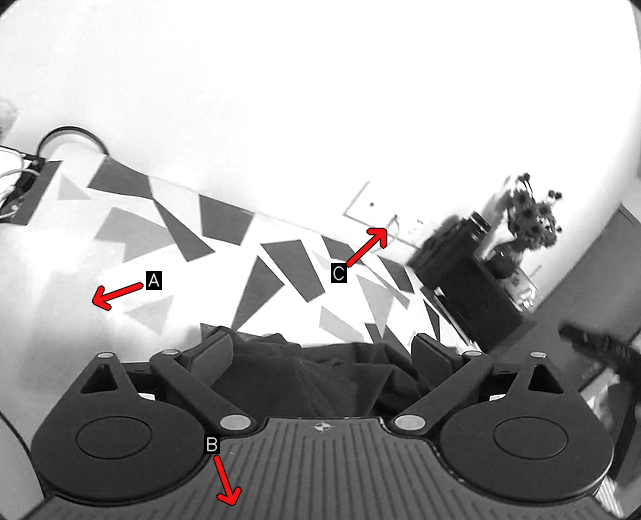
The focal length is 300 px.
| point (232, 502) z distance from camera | 36 mm |
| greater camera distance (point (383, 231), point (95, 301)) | point (383, 231) |
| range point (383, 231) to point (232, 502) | 664 mm |
